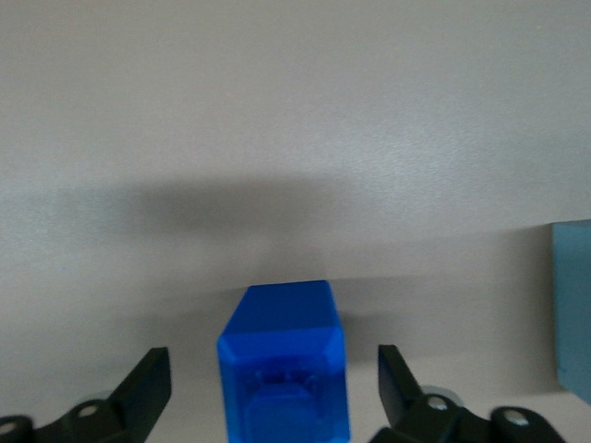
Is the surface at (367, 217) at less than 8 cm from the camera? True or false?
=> false
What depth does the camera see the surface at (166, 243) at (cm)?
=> 19.6
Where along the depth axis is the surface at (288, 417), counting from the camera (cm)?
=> 11.7
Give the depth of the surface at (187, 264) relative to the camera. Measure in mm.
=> 197
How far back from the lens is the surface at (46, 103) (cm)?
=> 19.1
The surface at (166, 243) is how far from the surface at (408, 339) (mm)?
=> 145
